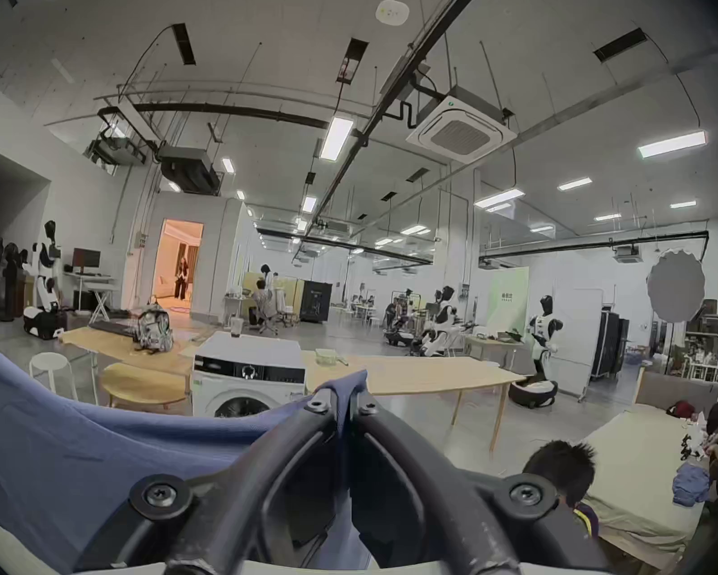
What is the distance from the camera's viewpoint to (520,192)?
12.770 feet

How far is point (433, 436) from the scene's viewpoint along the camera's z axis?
7.141 feet

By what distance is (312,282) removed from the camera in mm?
7929

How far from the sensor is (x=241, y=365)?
1.136 metres

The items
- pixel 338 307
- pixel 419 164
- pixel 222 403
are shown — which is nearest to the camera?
pixel 222 403

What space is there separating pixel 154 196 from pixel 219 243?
2198mm

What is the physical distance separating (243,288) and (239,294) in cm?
71.6

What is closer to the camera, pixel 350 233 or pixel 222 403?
pixel 222 403

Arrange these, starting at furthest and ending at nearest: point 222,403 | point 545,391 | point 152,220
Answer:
point 152,220 > point 545,391 > point 222,403

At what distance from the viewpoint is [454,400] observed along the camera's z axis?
10.423 ft

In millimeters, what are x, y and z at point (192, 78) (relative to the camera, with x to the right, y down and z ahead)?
(-3286, -4223, 3230)

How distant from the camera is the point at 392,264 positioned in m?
8.477

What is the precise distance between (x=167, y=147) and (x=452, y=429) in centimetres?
655.3

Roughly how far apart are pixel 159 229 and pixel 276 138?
3925mm

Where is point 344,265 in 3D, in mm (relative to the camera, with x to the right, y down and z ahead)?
(-481, -714, 8425)

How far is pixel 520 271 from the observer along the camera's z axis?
4.200m

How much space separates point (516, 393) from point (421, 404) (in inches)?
54.95

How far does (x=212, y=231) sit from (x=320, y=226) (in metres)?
3.713

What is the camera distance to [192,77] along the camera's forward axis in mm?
3206

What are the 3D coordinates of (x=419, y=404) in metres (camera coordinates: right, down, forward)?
(0.791, 1.497, 3.032)

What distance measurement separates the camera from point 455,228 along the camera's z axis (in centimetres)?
650.2

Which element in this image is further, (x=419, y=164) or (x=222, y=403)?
(x=419, y=164)

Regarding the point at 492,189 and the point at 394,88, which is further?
the point at 492,189
